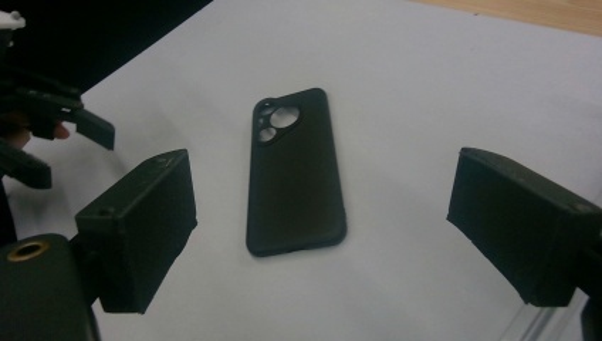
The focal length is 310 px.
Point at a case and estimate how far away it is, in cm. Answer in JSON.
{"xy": [296, 171], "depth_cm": 25.7}
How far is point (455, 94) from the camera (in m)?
0.268
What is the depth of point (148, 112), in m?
0.391
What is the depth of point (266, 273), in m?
0.225
